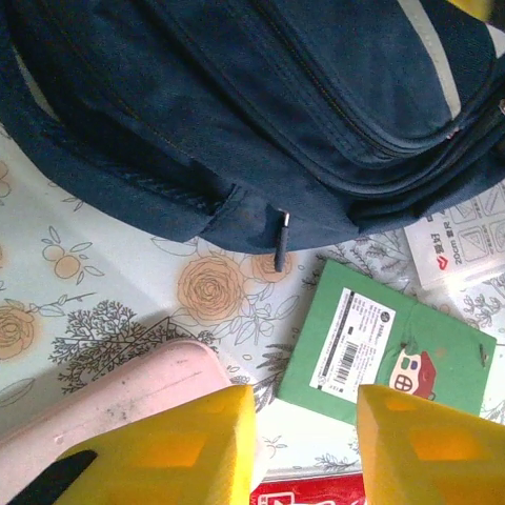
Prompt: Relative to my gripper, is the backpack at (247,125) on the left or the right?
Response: Left.

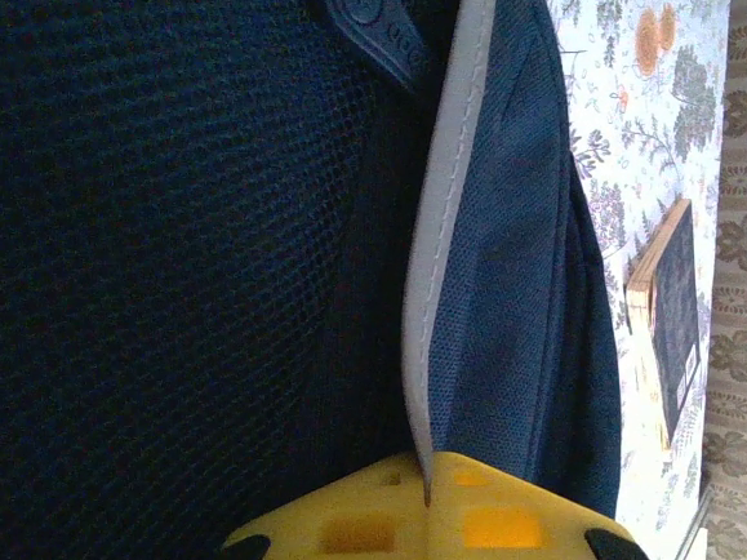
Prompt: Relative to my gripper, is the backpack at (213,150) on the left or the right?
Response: Left.

